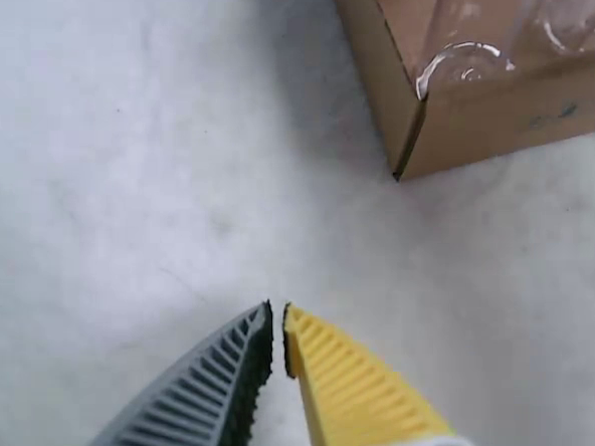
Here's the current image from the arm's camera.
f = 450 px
From where this photo was taken, how far away is the table near (134, 137)? A rough figure will do. Answer in a sentence. The table near (134, 137) lies at roughly 19 cm from the camera.
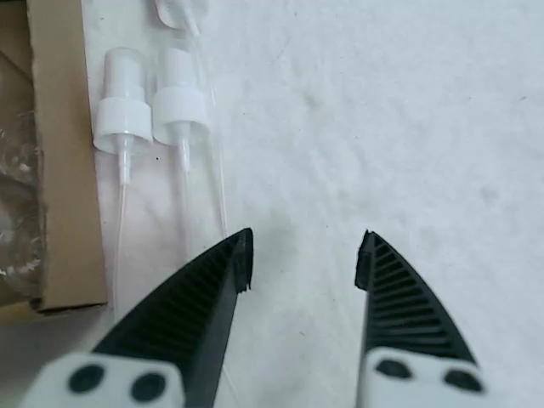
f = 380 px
From where this photo was taken, how far away is the table near (409, 127)? A rough figure will do. Answer in a sentence. The table near (409, 127) lies at roughly 18 cm from the camera.
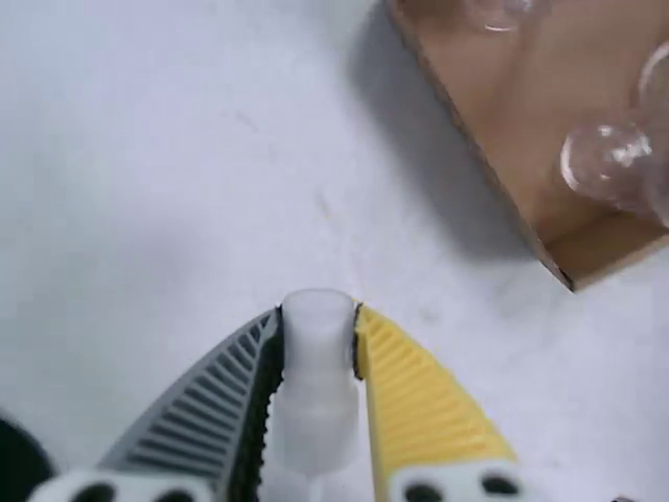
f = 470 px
From where this photo was taken, how far away is the cardboard box near (491, 178)? A rough figure will do. Answer in a sentence. The cardboard box near (491, 178) lies at roughly 23 cm from the camera.
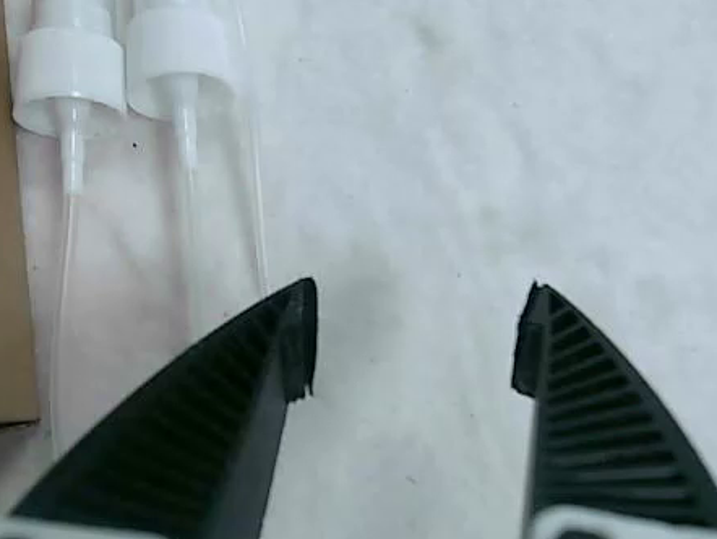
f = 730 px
From where this photo was taken, how far away is the spot at pixel (592, 90)? A rough figure will do. Answer in a sentence. The spot at pixel (592, 90) lies at roughly 18 cm from the camera.
